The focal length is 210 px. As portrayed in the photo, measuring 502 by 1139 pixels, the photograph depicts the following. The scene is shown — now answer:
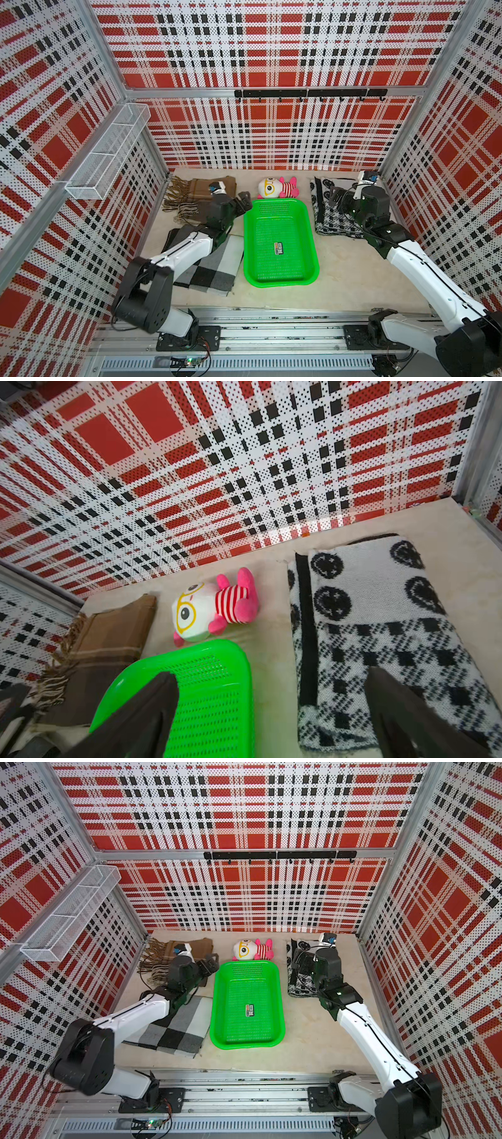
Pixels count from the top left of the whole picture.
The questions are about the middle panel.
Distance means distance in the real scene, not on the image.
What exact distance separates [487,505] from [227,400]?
0.582 m

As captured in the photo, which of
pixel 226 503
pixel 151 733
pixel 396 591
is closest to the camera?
pixel 151 733

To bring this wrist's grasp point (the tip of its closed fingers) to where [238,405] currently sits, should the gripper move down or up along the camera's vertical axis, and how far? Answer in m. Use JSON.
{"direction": "up", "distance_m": 0.327}

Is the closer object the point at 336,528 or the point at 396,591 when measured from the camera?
the point at 396,591

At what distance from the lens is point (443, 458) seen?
415 millimetres

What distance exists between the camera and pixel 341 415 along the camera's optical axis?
383 millimetres

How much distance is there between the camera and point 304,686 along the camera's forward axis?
32.5cm

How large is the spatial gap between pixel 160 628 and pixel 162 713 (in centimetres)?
53.4

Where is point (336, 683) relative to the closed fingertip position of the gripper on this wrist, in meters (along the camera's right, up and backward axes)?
(0.116, -0.102, -0.201)

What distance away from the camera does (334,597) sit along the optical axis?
382mm

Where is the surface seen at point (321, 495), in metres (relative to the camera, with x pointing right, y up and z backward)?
(0.173, 0.168, -0.500)

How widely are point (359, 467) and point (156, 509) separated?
0.484m

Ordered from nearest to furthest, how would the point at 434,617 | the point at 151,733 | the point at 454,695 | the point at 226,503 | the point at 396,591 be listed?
the point at 151,733, the point at 454,695, the point at 434,617, the point at 396,591, the point at 226,503

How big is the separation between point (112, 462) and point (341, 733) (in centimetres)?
60.5

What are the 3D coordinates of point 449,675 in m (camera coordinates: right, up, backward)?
(0.255, -0.126, -0.253)

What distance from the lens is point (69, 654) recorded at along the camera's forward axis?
23.62 inches

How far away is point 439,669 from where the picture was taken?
26.1cm

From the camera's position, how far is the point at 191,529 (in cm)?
58.0

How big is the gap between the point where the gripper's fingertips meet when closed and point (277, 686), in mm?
308

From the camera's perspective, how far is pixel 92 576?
2.353 ft

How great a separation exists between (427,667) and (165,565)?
25.99 inches

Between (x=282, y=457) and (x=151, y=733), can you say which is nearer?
(x=151, y=733)

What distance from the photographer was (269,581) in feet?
1.725

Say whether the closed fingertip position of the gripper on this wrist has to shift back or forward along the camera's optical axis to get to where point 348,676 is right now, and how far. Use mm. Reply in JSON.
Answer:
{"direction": "forward", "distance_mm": 202}

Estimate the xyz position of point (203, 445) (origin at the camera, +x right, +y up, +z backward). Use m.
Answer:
(-0.095, 0.234, -0.434)

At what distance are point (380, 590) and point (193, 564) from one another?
0.516 m

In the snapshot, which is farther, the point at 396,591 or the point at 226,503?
the point at 226,503
